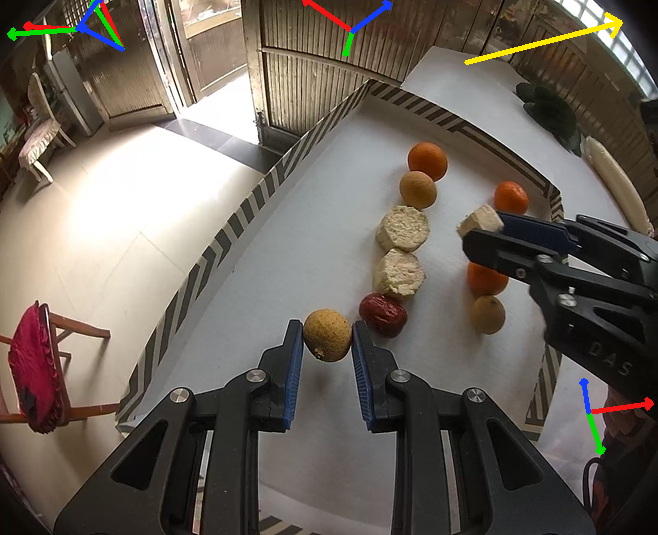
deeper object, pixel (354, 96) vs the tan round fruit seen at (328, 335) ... pixel (354, 96)
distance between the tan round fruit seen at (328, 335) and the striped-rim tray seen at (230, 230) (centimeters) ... 7.4
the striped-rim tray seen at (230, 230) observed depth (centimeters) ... 12.7
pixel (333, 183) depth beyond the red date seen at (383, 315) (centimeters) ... 4.6
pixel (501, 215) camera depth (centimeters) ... 12.2
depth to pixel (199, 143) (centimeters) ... 120.6
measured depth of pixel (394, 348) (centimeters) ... 14.0
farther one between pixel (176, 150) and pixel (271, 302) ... pixel (176, 150)
